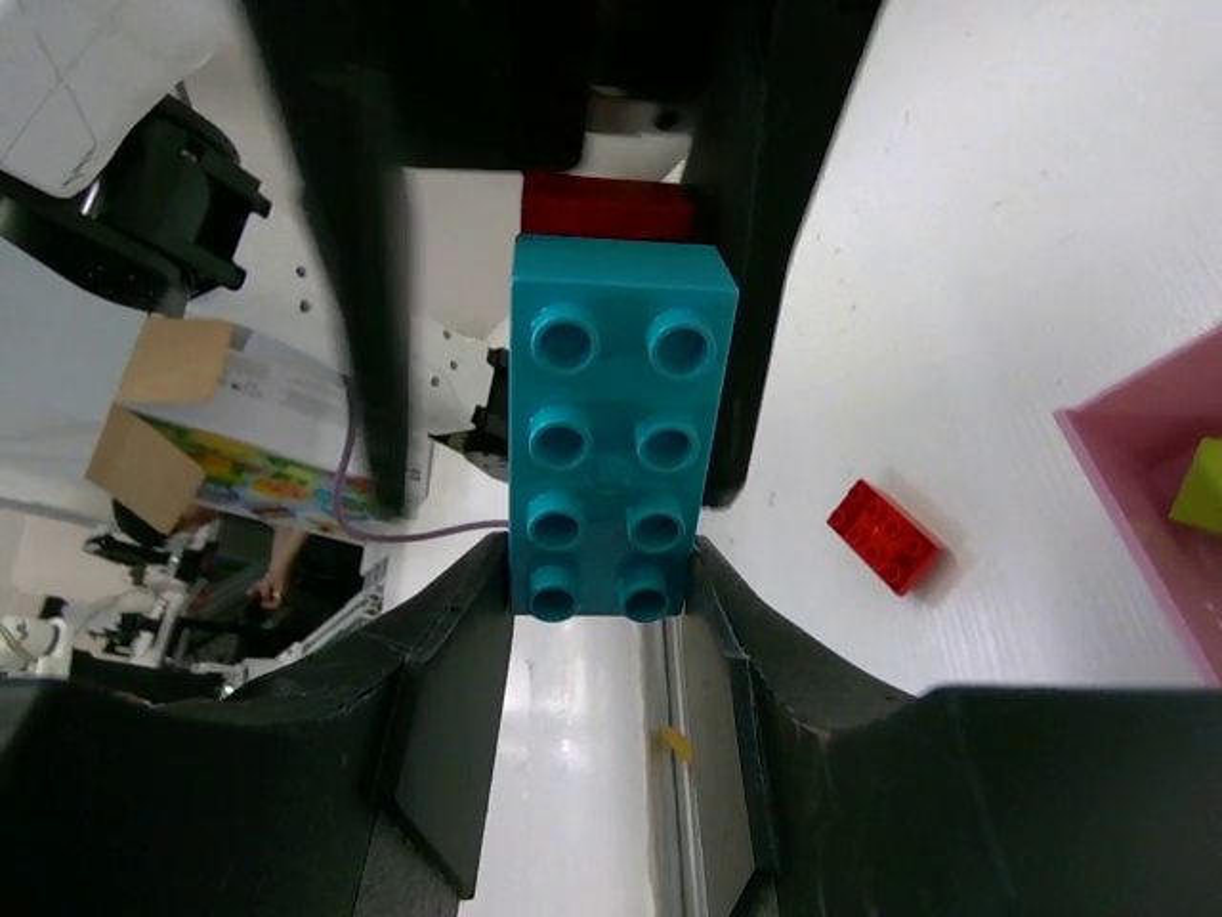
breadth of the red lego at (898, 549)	32mm
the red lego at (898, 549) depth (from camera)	374mm
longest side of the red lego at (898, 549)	60mm
